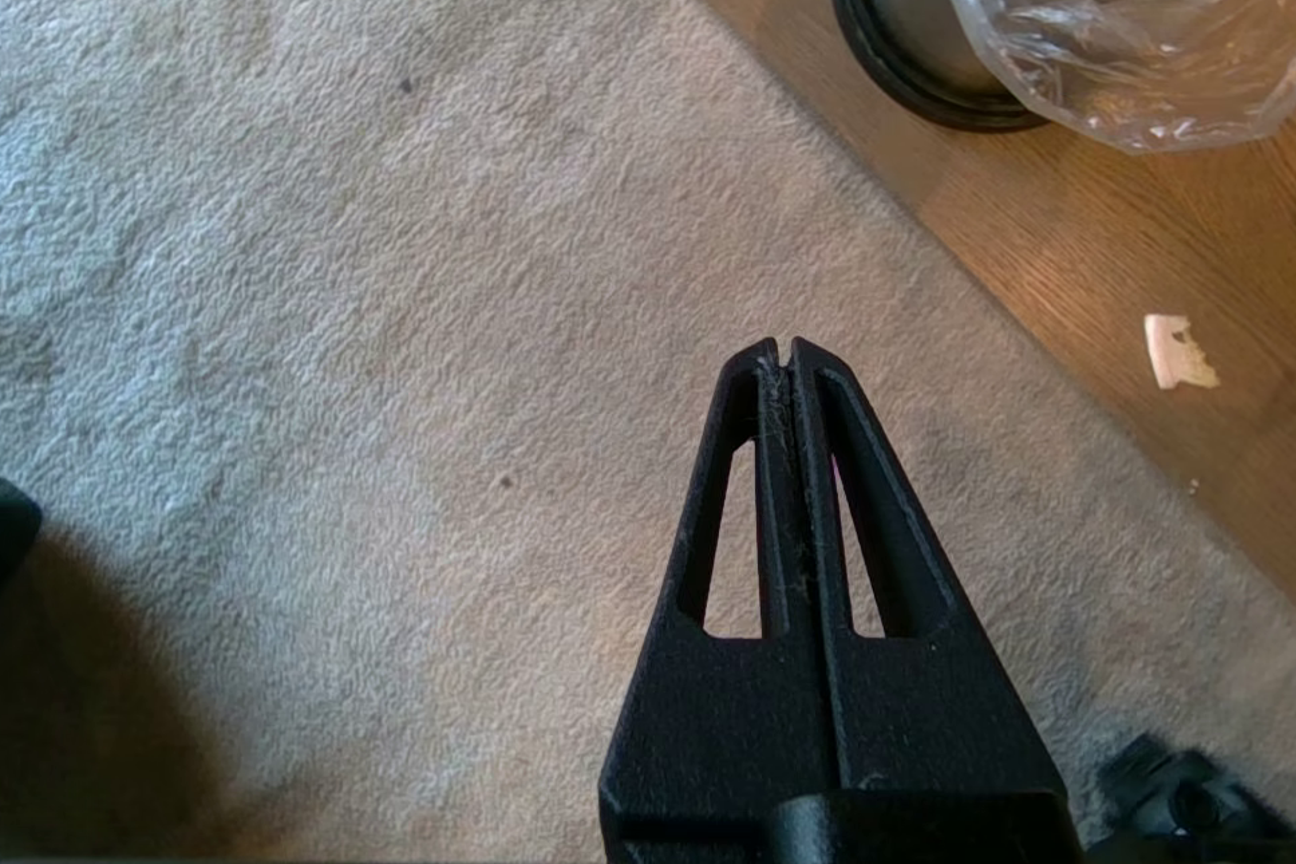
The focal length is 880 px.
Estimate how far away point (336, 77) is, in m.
0.60
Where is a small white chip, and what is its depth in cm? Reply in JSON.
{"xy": [1176, 352], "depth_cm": 61.9}
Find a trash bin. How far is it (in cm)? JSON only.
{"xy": [909, 14], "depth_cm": 53.5}
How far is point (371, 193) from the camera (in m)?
0.60
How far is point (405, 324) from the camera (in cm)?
60.7
